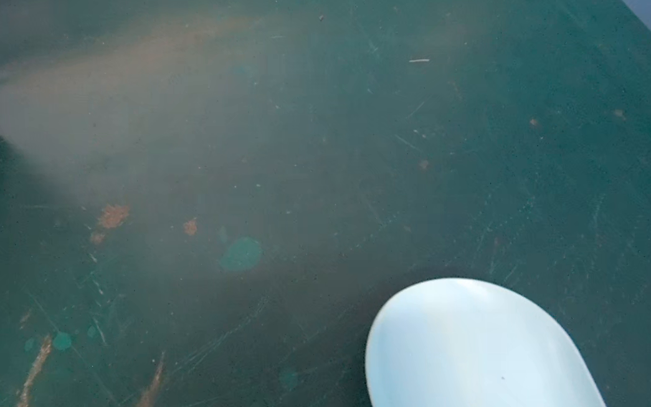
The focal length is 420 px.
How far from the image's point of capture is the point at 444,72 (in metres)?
0.252

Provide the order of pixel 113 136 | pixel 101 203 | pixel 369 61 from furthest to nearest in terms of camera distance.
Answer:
pixel 369 61 → pixel 113 136 → pixel 101 203

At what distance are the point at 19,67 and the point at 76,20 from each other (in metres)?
0.051

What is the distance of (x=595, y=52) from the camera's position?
0.264 m

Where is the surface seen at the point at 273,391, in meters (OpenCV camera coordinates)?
(-0.021, 0.068, 0.160)

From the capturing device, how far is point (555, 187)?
8.54 inches

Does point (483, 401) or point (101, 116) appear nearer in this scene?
point (483, 401)

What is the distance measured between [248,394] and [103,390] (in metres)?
0.059

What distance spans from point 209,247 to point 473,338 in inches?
4.37

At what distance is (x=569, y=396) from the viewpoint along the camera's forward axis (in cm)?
16.2

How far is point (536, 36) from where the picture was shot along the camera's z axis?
0.269m

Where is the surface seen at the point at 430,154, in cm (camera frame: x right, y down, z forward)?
(4.8, -2.2, 22.3)

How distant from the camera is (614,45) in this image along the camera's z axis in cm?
26.7

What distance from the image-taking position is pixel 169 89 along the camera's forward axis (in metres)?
0.236

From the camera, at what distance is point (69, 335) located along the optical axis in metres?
0.161

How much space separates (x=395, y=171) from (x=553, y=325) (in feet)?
0.284

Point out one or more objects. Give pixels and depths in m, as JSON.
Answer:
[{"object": "pale scoop", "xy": [498, 386], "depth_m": 0.164}]

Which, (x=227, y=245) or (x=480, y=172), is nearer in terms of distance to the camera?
(x=227, y=245)
